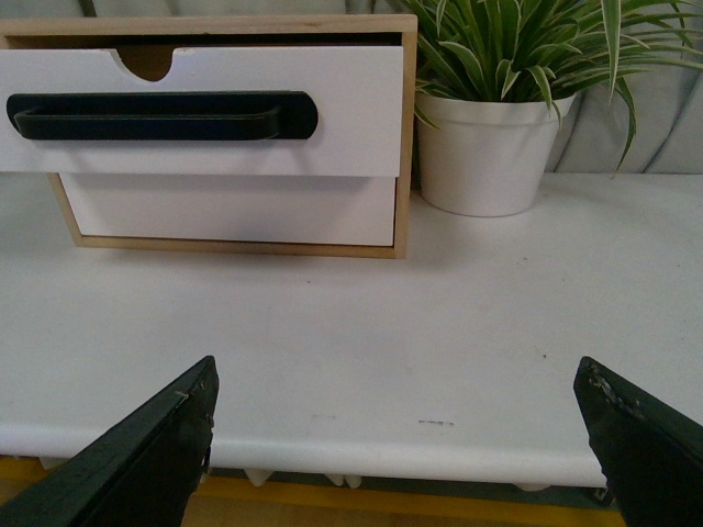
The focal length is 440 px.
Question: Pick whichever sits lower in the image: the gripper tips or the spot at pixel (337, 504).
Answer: the spot at pixel (337, 504)

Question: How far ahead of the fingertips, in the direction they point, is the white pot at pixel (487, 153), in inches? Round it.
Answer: 15 in

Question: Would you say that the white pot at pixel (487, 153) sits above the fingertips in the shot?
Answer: yes

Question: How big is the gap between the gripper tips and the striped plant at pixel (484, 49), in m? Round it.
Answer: 0.45 m

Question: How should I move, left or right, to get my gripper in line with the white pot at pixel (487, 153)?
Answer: right

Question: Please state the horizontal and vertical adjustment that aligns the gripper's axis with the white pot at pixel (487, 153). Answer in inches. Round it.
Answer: right 5 in / down 2 in

